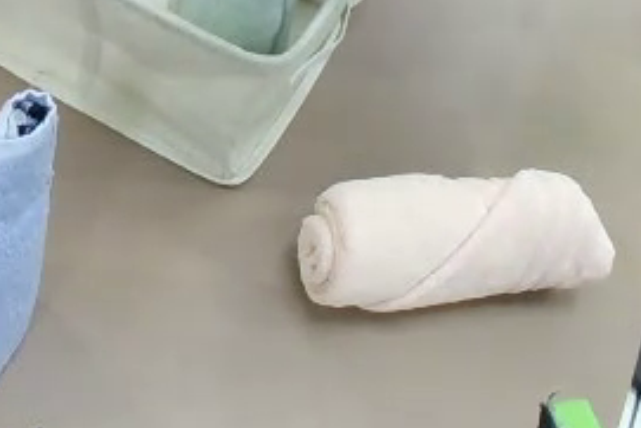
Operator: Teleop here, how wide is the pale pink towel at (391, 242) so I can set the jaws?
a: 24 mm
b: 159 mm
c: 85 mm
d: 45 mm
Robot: c
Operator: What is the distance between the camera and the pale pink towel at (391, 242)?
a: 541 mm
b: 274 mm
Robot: a
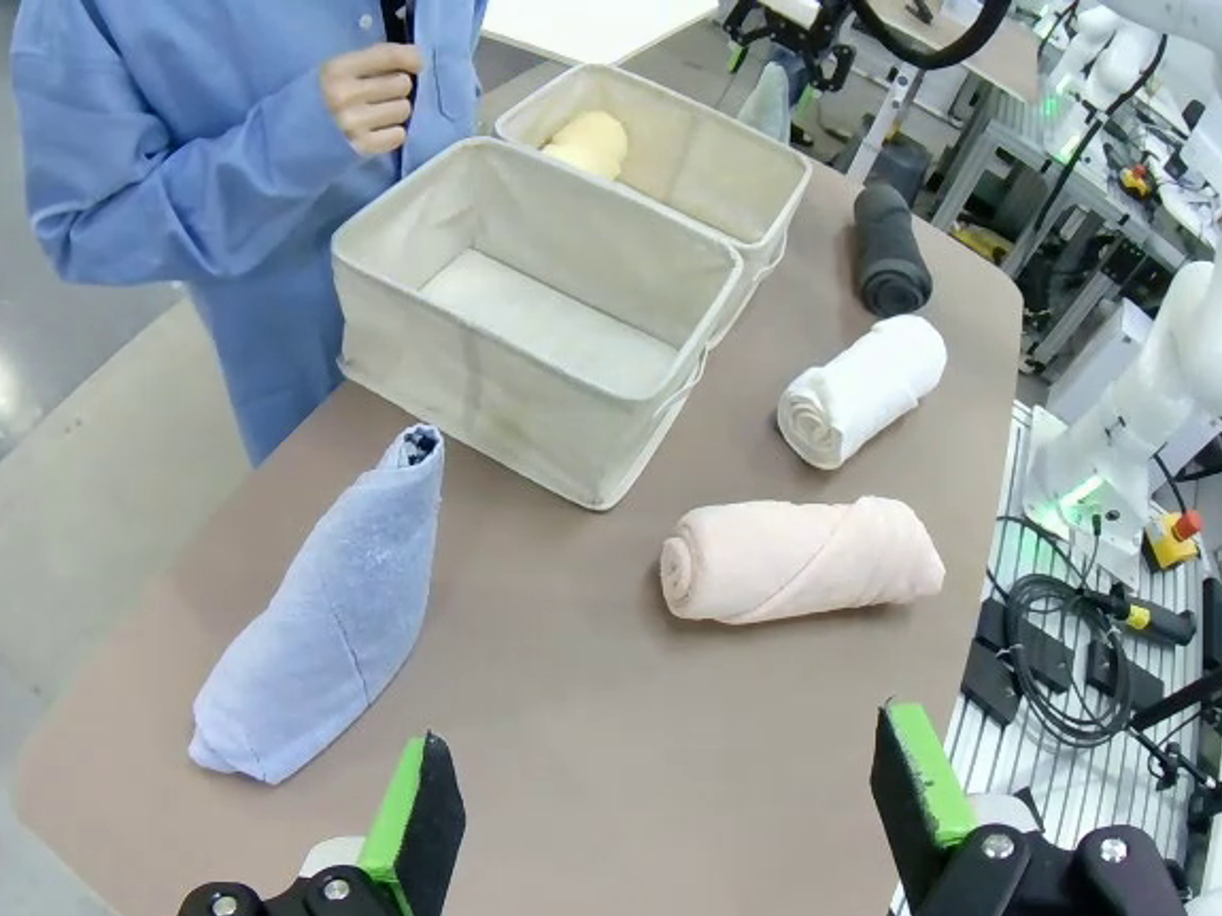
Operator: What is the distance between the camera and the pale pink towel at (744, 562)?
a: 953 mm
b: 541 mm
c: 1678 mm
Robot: b
